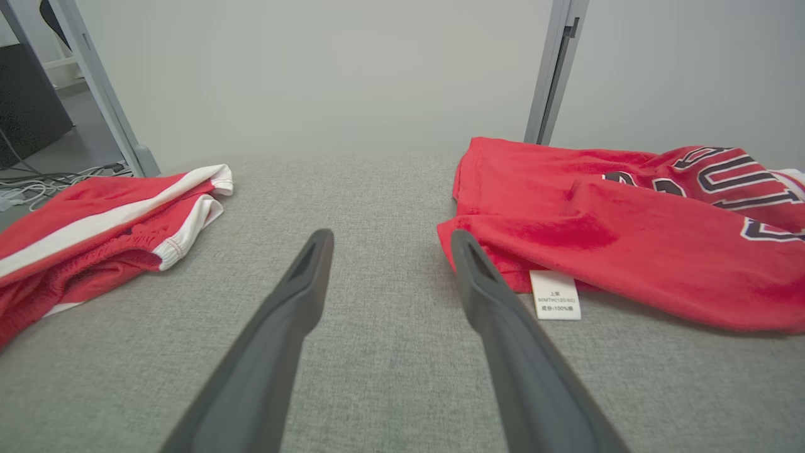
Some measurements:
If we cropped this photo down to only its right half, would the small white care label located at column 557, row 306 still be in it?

yes

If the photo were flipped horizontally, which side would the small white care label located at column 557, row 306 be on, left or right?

left

